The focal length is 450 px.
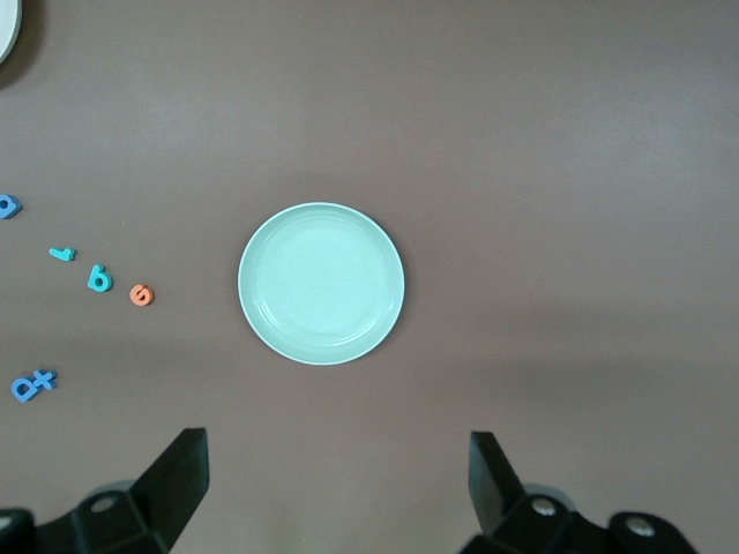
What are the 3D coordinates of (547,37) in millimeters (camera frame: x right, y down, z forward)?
(198, -273, 500)

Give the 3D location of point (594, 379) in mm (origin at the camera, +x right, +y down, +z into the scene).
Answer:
(285, 129, 570)

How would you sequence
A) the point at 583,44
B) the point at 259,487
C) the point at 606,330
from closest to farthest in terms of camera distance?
1. the point at 583,44
2. the point at 606,330
3. the point at 259,487

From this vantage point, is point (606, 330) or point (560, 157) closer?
point (560, 157)

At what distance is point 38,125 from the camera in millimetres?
533

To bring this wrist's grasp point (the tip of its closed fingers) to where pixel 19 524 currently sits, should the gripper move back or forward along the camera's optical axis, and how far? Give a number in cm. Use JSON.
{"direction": "back", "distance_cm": 6.5}

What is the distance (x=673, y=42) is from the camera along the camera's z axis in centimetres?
49.7

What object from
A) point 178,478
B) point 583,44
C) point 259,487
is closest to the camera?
point 178,478

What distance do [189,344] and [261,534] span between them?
11.51 inches

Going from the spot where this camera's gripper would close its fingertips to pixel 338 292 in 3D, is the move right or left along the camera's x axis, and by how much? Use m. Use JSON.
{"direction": "left", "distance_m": 0.031}

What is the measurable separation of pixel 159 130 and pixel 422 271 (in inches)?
14.08

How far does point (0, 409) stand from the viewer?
602 millimetres

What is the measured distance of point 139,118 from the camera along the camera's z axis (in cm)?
52.8

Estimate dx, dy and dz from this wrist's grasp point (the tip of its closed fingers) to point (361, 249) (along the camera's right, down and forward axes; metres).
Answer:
(-0.002, -0.095, 0.378)

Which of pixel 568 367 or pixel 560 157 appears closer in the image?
pixel 560 157

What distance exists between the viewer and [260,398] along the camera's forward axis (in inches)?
23.18

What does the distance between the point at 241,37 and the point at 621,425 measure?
67.2cm

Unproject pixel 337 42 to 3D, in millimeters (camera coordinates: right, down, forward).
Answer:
(-40, -270, 507)

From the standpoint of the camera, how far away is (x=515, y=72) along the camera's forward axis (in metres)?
0.507

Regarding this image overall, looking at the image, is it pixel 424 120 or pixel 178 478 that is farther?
pixel 424 120

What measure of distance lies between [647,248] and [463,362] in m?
0.263

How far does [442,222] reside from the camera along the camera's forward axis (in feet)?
1.772

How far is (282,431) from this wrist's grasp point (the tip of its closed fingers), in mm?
469

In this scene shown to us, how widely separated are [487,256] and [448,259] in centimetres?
4.8

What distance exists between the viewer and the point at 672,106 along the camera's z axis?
20.06 inches

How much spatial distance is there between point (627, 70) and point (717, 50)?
9.9 centimetres

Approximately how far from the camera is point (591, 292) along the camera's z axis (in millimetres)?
551
